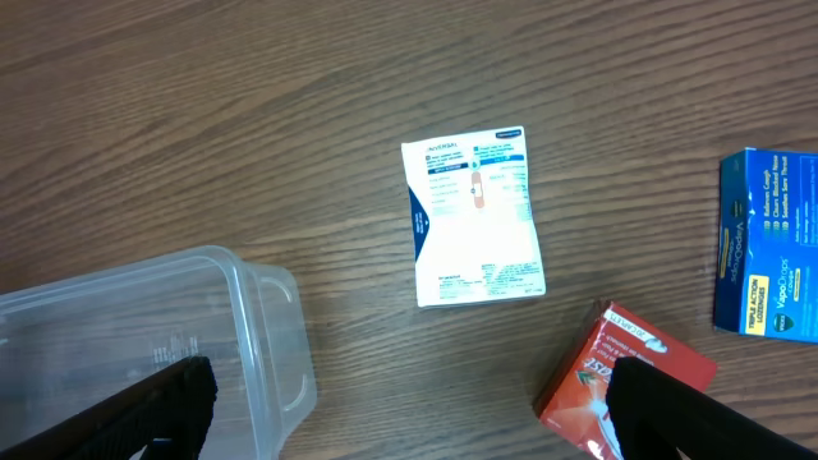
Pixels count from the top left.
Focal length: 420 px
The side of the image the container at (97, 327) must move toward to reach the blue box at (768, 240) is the right.
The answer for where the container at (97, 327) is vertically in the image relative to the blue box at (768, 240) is down.
